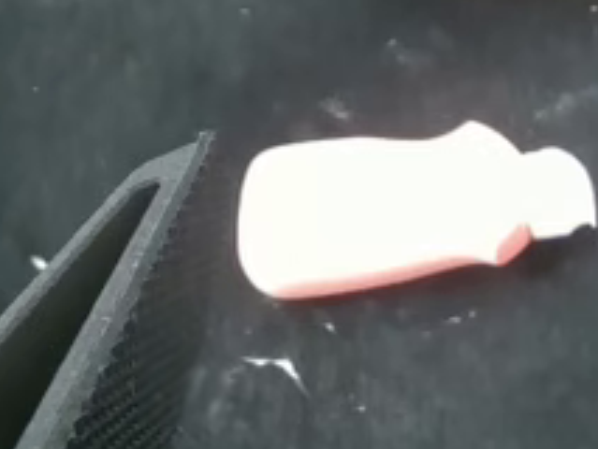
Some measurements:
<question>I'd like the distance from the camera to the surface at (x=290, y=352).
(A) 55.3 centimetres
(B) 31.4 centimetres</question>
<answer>B</answer>
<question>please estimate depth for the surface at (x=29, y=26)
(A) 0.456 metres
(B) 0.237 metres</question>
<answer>A</answer>
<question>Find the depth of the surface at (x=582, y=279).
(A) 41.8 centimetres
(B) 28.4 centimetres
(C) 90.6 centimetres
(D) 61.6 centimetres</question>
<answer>B</answer>
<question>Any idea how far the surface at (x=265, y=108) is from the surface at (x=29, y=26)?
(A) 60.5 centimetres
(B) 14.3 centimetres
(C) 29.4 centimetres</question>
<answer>B</answer>
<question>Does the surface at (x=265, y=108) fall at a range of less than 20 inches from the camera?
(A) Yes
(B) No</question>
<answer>A</answer>
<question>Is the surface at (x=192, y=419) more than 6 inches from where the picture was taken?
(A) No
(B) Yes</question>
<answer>B</answer>
